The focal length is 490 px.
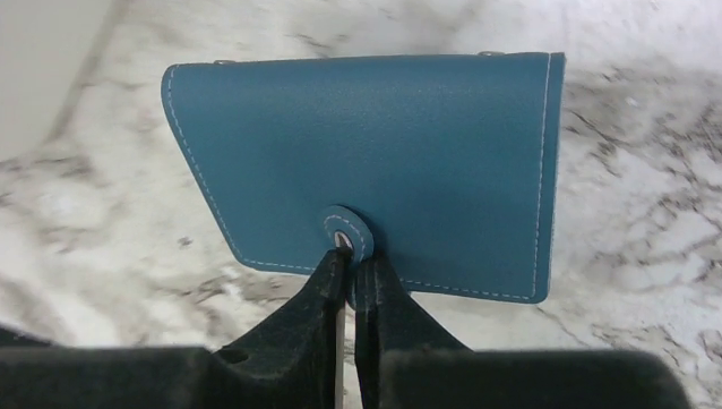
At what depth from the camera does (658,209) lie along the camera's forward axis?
0.582ft

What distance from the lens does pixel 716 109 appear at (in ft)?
0.528

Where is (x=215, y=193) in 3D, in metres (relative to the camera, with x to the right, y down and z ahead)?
(-0.044, -0.003, 0.150)

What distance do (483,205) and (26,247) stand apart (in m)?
0.240

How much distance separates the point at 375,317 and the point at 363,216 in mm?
52

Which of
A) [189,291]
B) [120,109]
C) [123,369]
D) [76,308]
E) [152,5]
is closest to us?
[123,369]

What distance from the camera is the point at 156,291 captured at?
0.246 meters

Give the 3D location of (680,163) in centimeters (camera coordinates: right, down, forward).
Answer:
(11.5, -1.5, 17.0)

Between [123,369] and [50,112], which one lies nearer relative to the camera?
[123,369]

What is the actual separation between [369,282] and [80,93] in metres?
0.170

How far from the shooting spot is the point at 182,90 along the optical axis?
13.2 centimetres

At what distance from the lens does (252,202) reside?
149mm

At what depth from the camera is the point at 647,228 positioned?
0.181m

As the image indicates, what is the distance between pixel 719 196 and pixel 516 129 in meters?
0.110

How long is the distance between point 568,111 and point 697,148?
0.047 metres

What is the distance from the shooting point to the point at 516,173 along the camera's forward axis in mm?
119

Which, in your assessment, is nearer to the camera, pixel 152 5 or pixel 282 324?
pixel 282 324

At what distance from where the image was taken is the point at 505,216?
127 mm

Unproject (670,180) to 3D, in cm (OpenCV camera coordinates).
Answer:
(11.3, -0.9, 17.3)

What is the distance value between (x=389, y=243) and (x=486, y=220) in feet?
0.097

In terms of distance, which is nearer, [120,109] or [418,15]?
[418,15]

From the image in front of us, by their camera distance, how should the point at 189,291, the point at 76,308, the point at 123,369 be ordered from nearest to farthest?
the point at 123,369 → the point at 189,291 → the point at 76,308

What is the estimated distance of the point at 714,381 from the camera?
0.197m
